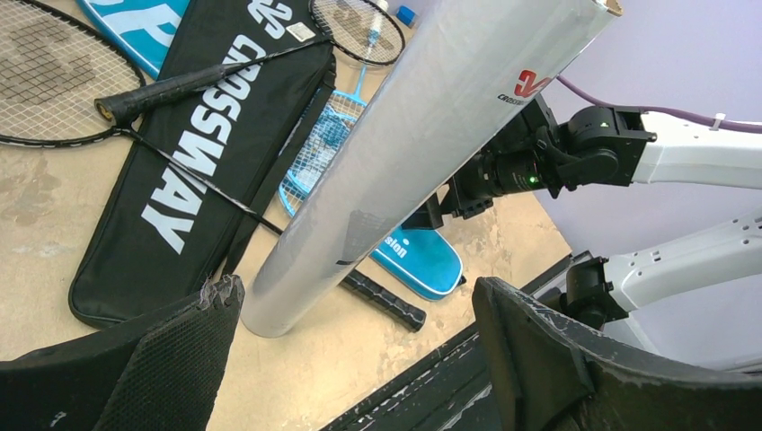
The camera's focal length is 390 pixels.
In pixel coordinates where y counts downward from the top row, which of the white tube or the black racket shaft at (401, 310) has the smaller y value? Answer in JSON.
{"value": "the white tube"}
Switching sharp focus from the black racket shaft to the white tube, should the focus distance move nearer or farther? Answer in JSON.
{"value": "nearer"}
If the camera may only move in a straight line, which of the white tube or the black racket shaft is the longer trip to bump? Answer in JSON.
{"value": "the black racket shaft"}
